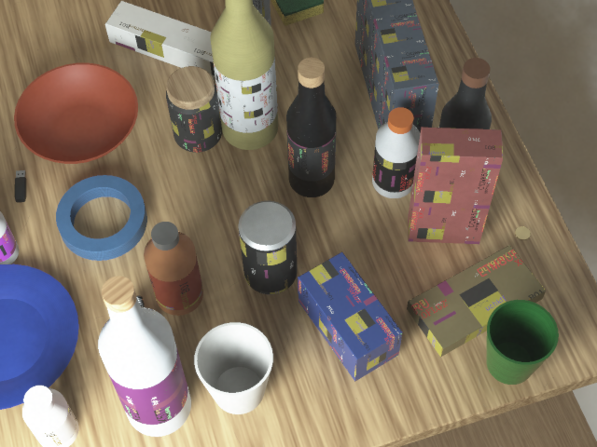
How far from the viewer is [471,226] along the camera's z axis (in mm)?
1316

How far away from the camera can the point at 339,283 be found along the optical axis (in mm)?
1254

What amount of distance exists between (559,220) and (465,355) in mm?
228

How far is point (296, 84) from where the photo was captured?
4.867ft

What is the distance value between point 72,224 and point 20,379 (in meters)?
0.208

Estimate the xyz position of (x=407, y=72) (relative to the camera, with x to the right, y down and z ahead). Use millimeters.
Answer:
(131, -183, 1298)

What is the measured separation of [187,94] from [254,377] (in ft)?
1.182

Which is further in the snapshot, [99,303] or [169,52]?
[169,52]

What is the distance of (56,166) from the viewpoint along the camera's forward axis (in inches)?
55.95

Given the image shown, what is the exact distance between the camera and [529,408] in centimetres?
205.1

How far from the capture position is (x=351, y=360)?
1.232 metres

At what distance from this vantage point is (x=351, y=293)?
1247 mm

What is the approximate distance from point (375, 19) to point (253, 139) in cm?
22.3

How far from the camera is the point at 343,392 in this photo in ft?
4.128

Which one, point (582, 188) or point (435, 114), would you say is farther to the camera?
point (582, 188)

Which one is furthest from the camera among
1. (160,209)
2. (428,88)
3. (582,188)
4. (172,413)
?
(582,188)

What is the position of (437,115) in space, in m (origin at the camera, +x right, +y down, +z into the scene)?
(0.187, -0.146, 1.454)
